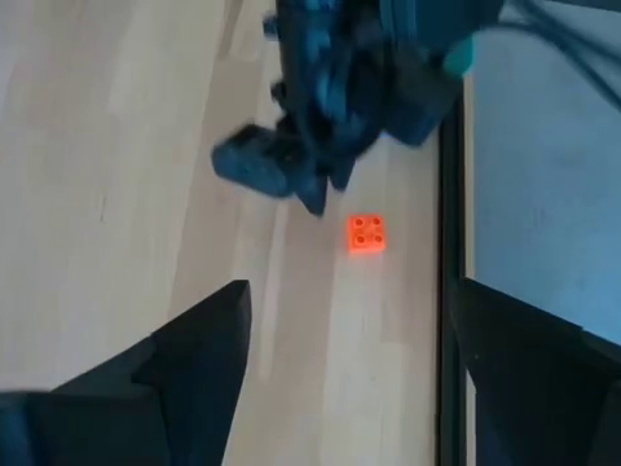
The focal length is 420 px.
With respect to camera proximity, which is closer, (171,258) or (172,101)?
(171,258)

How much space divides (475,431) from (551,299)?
1107mm

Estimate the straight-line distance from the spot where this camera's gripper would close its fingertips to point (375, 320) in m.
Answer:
0.291

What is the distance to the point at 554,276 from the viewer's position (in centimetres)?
130.5

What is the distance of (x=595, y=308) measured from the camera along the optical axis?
1.297 meters

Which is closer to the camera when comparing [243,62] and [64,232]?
[64,232]

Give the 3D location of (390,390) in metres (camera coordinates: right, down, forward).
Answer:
(0.071, 0.140, 0.374)

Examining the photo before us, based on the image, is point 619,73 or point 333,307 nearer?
point 333,307

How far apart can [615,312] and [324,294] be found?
1.333 m

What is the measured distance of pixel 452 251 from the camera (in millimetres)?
401

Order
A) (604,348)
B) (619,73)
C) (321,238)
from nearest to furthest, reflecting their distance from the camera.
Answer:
(604,348), (321,238), (619,73)

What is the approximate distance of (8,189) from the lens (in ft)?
1.262

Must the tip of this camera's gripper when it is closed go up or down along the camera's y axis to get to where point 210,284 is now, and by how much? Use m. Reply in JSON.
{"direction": "down", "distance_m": 0.028}

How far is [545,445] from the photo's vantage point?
0.241 ft

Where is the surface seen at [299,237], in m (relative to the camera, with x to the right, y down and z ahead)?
(-0.010, 0.004, 0.402)

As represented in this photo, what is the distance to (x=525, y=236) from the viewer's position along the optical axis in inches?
52.10

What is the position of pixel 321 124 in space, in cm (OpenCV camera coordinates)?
(0.7, -6.6, 25.6)

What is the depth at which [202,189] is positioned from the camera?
1.326 feet

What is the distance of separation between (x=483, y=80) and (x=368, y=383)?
137.9 cm

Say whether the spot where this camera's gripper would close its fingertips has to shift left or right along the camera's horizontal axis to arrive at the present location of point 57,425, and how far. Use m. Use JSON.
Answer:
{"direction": "left", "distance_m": 0.035}

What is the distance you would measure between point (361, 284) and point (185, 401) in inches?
13.32

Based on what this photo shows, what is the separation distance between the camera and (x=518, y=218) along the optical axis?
4.384 feet

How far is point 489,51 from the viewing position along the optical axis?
148.1 cm

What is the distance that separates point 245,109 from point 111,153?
13.6 cm

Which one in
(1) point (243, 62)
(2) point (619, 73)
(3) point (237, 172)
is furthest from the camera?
(2) point (619, 73)

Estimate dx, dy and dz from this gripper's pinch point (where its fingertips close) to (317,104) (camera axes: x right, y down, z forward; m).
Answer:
(-0.007, -0.097, 0.148)

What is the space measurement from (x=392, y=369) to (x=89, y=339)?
26.7 cm
